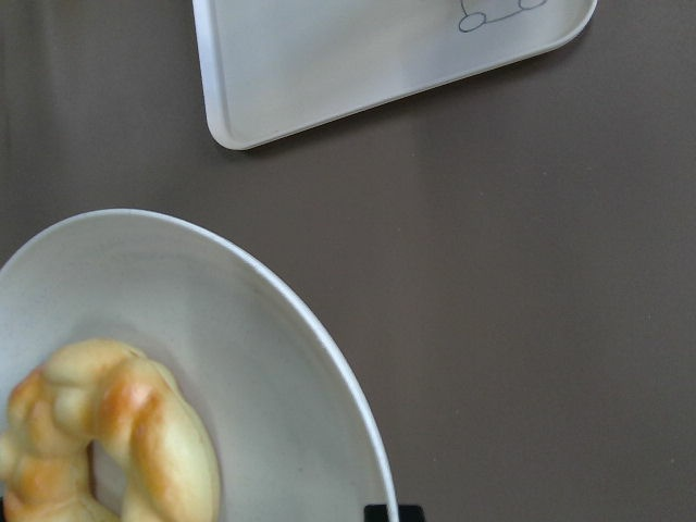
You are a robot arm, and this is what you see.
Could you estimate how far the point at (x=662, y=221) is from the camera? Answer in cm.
30.2
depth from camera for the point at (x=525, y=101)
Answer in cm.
33.6
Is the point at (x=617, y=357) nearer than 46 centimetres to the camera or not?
Yes
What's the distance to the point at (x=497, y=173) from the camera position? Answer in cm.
34.1
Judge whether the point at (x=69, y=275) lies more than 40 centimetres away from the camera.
No
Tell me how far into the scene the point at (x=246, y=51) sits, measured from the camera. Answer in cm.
42.6
